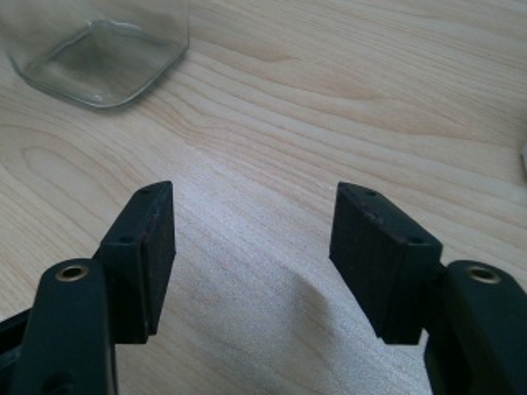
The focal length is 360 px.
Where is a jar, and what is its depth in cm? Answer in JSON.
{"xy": [93, 48], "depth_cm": 19.3}
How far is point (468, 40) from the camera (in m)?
0.207
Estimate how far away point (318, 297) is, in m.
0.114
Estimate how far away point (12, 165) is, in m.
0.143
